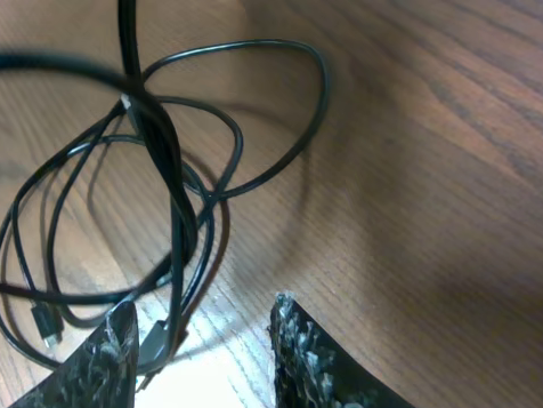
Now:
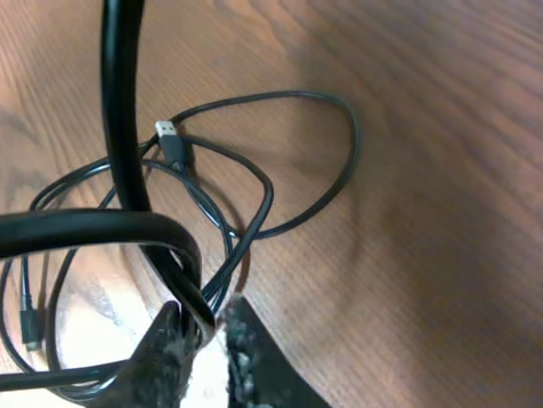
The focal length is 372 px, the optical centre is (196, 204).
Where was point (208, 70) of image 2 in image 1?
[171, 40]
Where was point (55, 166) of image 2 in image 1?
[29, 154]
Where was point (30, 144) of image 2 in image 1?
[3, 135]
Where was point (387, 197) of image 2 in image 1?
[355, 147]
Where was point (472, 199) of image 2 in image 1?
[440, 139]
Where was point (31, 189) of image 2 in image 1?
[9, 179]
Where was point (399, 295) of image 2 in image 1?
[373, 243]
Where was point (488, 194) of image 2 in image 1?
[456, 133]
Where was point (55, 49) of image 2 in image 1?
[20, 37]
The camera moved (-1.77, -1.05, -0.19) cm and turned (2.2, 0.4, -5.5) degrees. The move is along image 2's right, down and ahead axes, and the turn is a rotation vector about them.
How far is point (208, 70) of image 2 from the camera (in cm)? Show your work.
In image 1: (171, 40)
Lens distortion: small
Without the rotation = (171, 40) rotated by (-2.2, -0.4, 5.5) degrees = (184, 55)
Disparity in x = 184 - 208 = -24 px
Pixels from centre = 184 - 196 = -12 px
Depth = (focal length * move right - pixels from centre * move ahead) / disparity = (372 * (-1.77) - (-12) * (-0.19)) / (-24) = (-658.44 - 2.28) / (-24) = -660.72 / (-24) = 27.5 cm
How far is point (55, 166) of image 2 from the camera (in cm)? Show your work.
In image 1: (29, 154)
Lens distortion: small
Without the rotation = (29, 154) rotated by (-2.2, -0.4, 5.5) degrees = (32, 152)
Disparity in x = 32 - 55 = -23 px
Pixels from centre = 32 - 196 = -164 px
Depth = (focal length * move right - pixels from centre * move ahead) / disparity = (372 * (-1.77) - (-164) * (-0.19)) / (-23) = (-658.44 - 31.16) / (-23) = -689.6 / (-23) = 30.0 cm
